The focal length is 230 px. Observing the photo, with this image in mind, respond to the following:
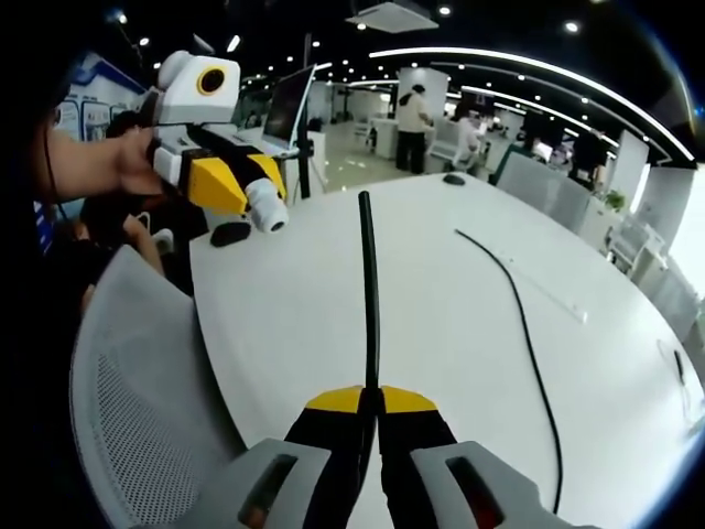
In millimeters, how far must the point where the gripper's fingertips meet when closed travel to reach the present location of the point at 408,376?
163

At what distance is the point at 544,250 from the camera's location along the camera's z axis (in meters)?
0.54

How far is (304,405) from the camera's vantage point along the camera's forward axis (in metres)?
0.23

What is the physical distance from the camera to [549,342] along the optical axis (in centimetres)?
30.1

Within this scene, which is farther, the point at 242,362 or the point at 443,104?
the point at 443,104

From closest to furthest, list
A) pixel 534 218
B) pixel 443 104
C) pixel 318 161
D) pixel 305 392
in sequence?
pixel 305 392
pixel 534 218
pixel 318 161
pixel 443 104

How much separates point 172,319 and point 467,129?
3308 mm

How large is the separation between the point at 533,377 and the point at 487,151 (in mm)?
5653

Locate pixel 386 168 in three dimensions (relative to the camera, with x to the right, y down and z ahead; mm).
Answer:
(376, -1754, 3549)

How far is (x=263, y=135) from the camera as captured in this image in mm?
674

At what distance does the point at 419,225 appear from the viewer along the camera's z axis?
1.822ft

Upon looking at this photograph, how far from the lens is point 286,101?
1.672 ft

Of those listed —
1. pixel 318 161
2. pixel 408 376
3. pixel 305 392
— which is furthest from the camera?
pixel 318 161

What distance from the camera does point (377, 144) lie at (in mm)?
3869

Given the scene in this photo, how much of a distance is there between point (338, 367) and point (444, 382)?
135mm

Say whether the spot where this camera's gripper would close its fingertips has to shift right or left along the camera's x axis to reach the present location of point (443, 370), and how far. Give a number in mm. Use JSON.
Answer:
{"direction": "right", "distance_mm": 100}

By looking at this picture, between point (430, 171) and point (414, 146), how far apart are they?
18.29 inches

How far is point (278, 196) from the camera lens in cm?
13.0

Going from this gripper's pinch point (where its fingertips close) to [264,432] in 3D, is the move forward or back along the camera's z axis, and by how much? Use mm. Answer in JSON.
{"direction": "forward", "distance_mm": 71}

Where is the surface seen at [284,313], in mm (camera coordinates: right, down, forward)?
(-116, 57, 327)

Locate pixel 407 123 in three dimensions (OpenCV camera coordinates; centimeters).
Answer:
(64.9, -223.6, 290.1)

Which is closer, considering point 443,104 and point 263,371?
point 263,371

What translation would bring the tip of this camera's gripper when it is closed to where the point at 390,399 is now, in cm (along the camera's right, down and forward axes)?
(0.7, -0.9, -3.7)

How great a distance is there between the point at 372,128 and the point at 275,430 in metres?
4.60

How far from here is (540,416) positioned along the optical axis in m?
0.21

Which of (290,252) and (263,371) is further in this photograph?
(290,252)

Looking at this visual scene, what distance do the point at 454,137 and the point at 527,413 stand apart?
3043 millimetres
